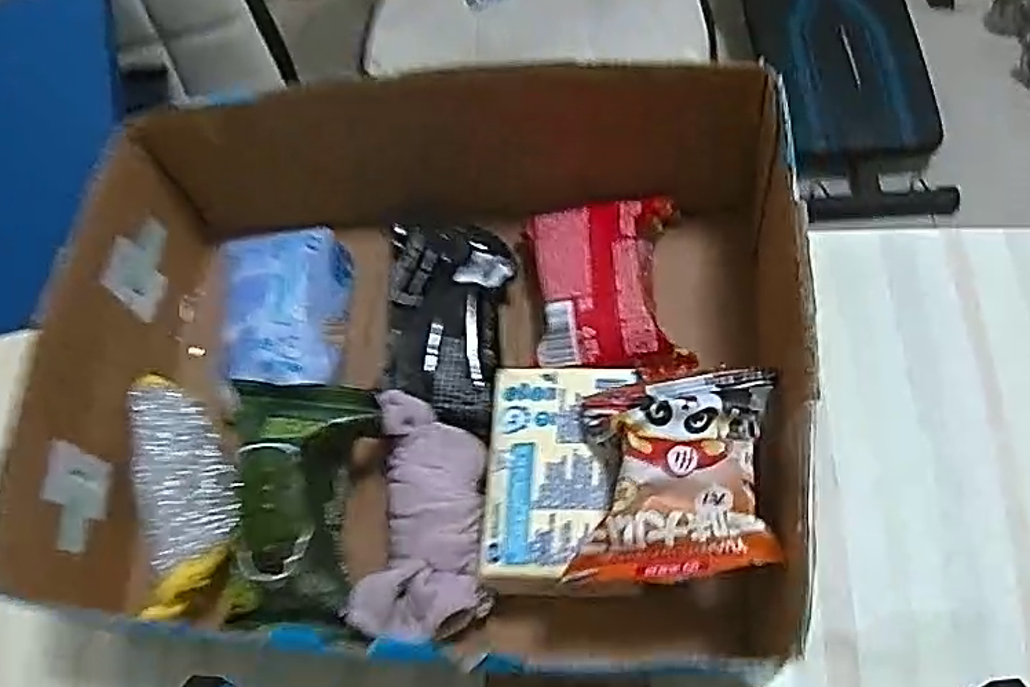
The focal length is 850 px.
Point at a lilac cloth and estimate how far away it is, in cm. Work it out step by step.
Pixel: (428, 591)
Endpoints: (412, 642), (446, 424)
Size in the image = √((446 − 412)² + (642 − 424)²) = 221 px
Actual size ≈ 9.2 cm
Depth = focal length × actual size ÷ size in the image = 850 × 9.2 ÷ 221 = 35.4 cm
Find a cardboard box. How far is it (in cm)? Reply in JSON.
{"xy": [482, 143], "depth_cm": 39.3}
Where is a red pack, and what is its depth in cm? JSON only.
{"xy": [590, 255], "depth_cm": 37.7}
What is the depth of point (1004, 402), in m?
0.389
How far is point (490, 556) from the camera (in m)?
0.323
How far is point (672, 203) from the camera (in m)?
0.420
